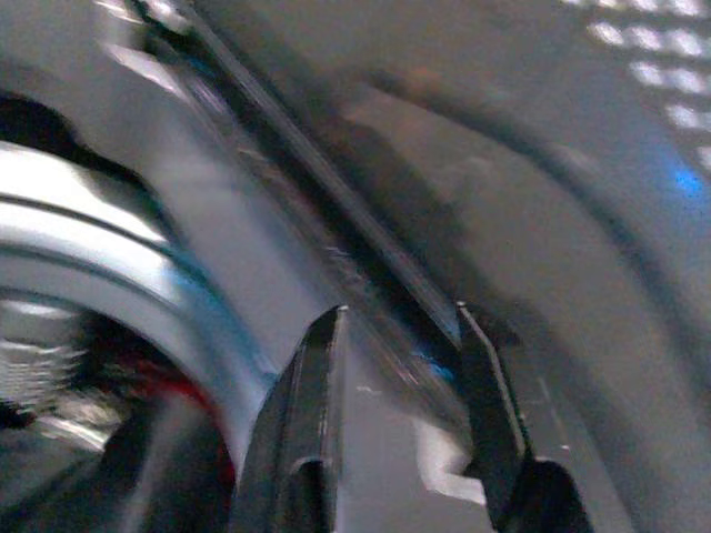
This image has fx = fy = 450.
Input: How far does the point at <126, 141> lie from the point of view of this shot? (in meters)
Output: 0.277 m.
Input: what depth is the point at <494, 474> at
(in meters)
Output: 0.077 m.
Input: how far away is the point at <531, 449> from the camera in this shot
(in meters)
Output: 0.068 m.
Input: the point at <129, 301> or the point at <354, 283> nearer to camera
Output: The point at <354, 283>.
